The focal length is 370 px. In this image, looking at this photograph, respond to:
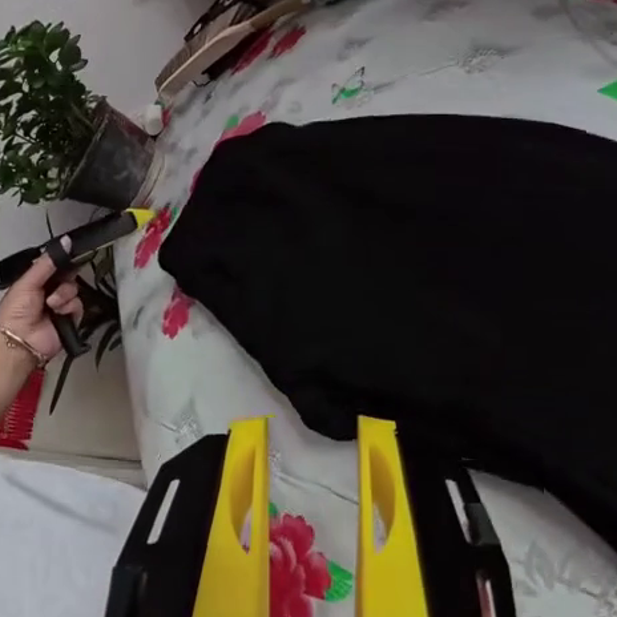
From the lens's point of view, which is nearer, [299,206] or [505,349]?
[505,349]

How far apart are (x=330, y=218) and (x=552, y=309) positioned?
17.7cm

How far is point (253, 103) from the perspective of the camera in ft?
2.00

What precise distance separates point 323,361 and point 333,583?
6.19 inches

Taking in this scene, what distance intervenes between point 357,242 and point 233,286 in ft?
0.46

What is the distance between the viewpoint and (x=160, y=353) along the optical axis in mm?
522

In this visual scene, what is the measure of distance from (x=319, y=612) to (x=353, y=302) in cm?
22.3

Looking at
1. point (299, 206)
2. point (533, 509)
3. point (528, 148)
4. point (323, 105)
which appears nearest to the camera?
point (533, 509)

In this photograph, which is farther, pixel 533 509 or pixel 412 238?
pixel 412 238

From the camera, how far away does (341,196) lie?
30.4 cm

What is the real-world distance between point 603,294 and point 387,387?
131 mm

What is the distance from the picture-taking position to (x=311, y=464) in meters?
0.26

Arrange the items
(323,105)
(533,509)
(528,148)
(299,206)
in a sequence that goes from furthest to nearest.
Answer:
(323,105) > (299,206) > (528,148) > (533,509)

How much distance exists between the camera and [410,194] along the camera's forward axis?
256 mm

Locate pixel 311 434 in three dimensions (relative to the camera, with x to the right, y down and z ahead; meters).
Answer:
(0.003, 0.095, 0.276)

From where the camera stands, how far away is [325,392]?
10.01 inches

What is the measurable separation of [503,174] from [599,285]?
9.2cm

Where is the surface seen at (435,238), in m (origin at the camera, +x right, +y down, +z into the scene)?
(0.080, -0.047, 0.237)

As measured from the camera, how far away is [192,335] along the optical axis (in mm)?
469

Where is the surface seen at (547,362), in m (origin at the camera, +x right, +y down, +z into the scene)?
(0.122, 0.019, 0.170)

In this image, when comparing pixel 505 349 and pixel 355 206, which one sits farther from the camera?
pixel 355 206

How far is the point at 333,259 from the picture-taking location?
28.4 centimetres

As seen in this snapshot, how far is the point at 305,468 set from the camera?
0.27m
